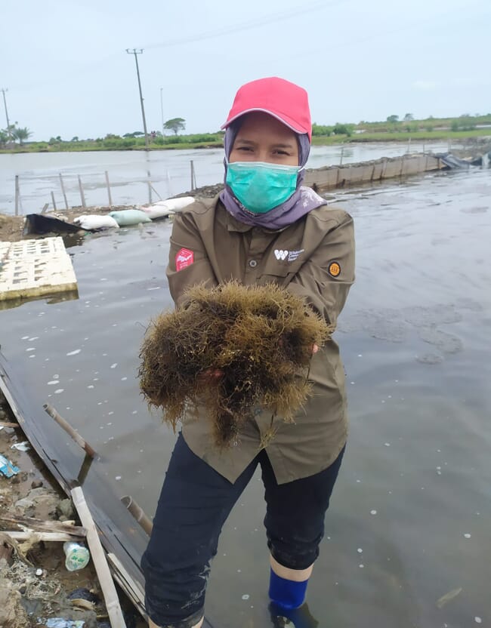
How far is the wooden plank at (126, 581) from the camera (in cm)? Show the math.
Opposite edges: (106, 554), (144, 605)
Real size ~ 36.6 cm
Size in the image = sqrt((144 - 106)**2 + (605 - 554)**2) = 64 px
Focal length ~ 480 px
Distance from the camera = focal length * real size / size in the image = 480 * 36.6 / 64 = 274.5 cm
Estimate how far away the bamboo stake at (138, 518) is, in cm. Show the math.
Opposite edges: (122, 496), (151, 533)
Real size ~ 32.5 cm
Size in the image = sqrt((151 - 122)**2 + (533 - 496)**2) = 47 px
Distance from the camera = focal length * real size / size in the image = 480 * 32.5 / 47 = 331.9 cm
